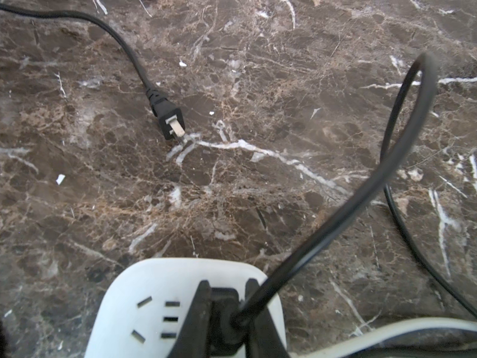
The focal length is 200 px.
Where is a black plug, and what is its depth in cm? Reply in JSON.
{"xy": [167, 112], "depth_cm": 14.7}
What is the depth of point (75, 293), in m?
0.127
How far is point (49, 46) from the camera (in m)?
0.178
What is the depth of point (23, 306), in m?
0.121
